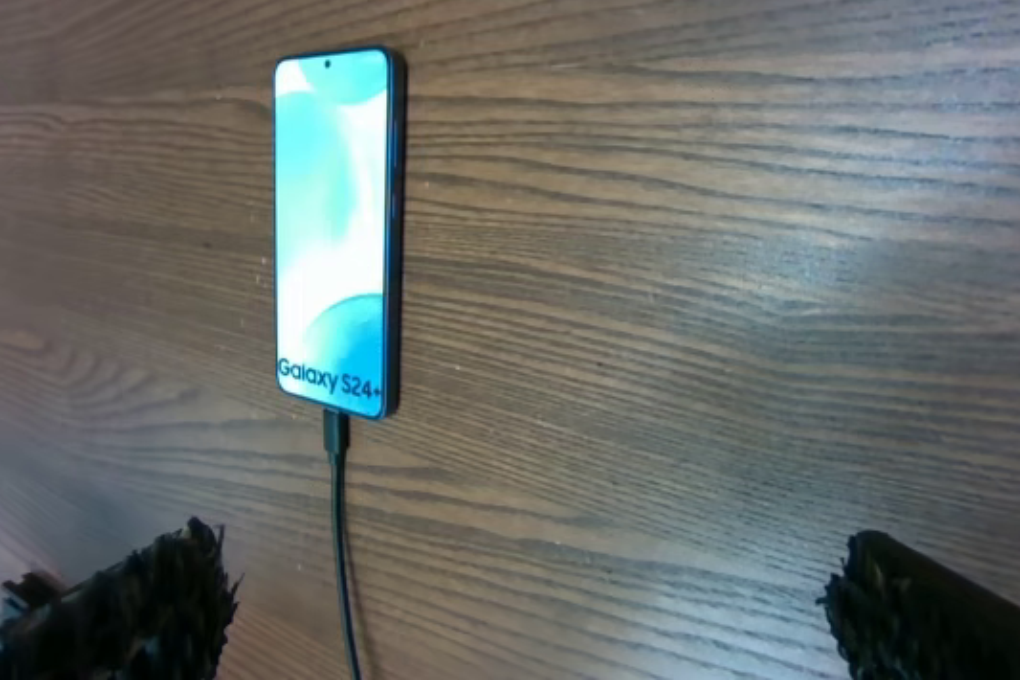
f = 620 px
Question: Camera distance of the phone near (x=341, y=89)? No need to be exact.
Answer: The camera is 0.26 meters from the phone near (x=341, y=89).

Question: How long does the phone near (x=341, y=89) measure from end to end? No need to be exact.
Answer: Estimated 0.15 meters.

